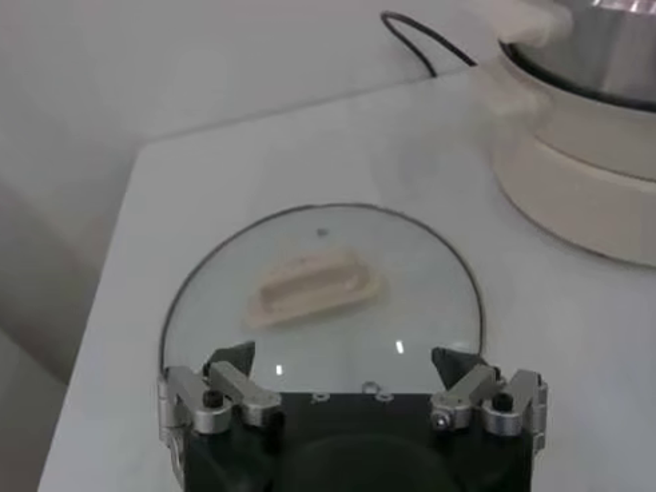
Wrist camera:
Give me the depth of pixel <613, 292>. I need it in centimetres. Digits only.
36.6
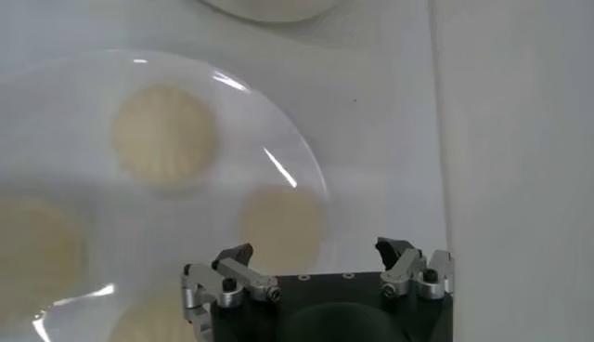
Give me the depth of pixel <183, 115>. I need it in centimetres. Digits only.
27.7
